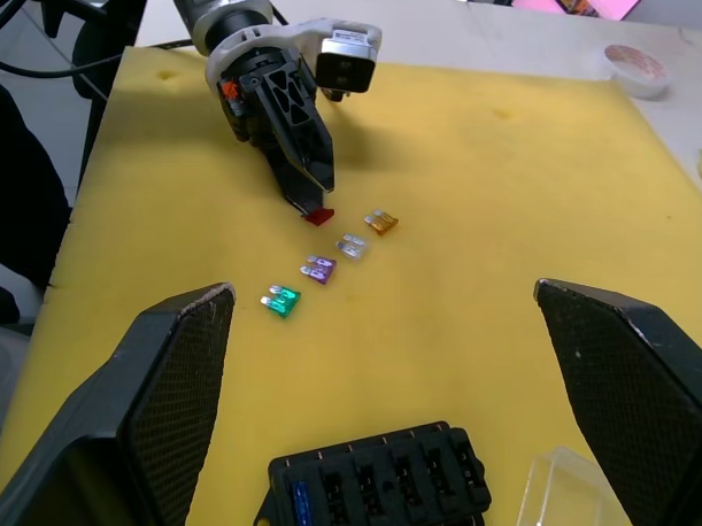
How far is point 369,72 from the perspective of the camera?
31.5 cm

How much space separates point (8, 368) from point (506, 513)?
402mm

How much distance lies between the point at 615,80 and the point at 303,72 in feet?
1.470

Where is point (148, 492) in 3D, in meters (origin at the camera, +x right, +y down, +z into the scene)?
(-0.027, 0.031, 0.060)

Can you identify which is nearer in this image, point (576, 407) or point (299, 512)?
point (576, 407)

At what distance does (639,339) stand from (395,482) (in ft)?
0.534

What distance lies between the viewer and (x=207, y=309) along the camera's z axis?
87mm

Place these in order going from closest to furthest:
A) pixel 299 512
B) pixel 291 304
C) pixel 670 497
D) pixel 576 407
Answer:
pixel 670 497, pixel 576 407, pixel 299 512, pixel 291 304

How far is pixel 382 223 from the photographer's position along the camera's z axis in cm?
32.7

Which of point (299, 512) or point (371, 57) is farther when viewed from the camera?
point (371, 57)

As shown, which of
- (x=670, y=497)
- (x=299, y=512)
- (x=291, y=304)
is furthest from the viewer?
(x=291, y=304)

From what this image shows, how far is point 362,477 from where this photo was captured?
0.670 ft

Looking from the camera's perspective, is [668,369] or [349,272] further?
[349,272]

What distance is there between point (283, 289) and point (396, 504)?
5.23 inches

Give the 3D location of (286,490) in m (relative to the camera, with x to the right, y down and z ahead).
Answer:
(-0.028, 0.099, 0.194)

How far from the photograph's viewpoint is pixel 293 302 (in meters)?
0.272

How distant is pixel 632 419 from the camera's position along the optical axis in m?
0.071

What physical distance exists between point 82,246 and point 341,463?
20.2cm

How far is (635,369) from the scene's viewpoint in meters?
0.070

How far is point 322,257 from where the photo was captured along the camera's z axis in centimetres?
29.7

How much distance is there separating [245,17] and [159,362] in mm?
303

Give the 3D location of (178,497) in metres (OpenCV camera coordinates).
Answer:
(-0.027, 0.036, 0.069)

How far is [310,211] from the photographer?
0.313 m
